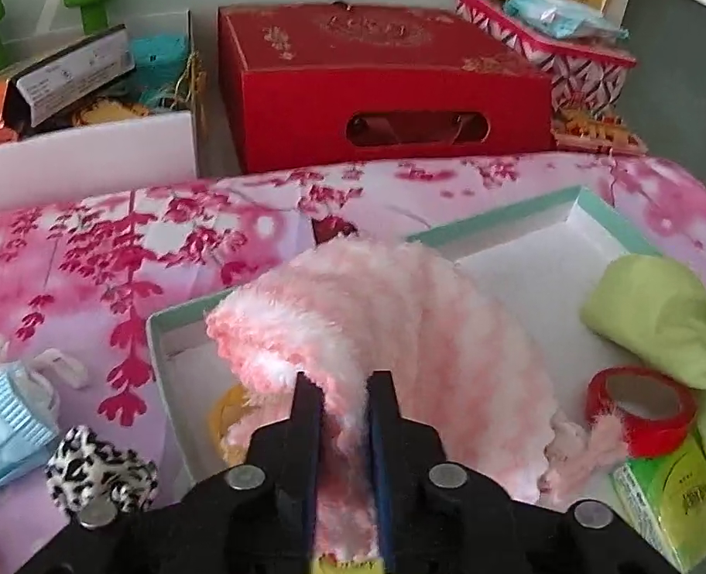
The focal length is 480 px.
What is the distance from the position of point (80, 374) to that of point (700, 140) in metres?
1.433

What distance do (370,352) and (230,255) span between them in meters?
0.164

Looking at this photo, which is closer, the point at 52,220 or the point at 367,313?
the point at 367,313

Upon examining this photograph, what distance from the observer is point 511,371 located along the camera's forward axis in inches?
6.33

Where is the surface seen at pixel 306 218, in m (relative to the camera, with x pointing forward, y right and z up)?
(0.292, -0.029, 0.043)

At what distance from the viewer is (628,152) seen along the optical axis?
0.521 metres

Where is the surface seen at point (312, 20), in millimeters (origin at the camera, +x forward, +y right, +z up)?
(466, -43, 293)

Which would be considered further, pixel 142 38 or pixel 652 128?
pixel 652 128

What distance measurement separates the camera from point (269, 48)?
39.1 centimetres

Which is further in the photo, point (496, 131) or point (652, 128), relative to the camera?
point (652, 128)

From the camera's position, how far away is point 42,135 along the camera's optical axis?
28.8 cm

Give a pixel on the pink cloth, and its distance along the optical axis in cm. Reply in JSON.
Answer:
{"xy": [403, 336], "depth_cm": 13.6}

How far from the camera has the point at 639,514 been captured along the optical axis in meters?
0.164

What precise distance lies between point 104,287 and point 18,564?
0.506ft

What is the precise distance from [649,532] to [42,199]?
0.419 metres

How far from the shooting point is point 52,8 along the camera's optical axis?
0.426m

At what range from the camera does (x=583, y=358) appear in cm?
23.7

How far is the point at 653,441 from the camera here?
16.7cm
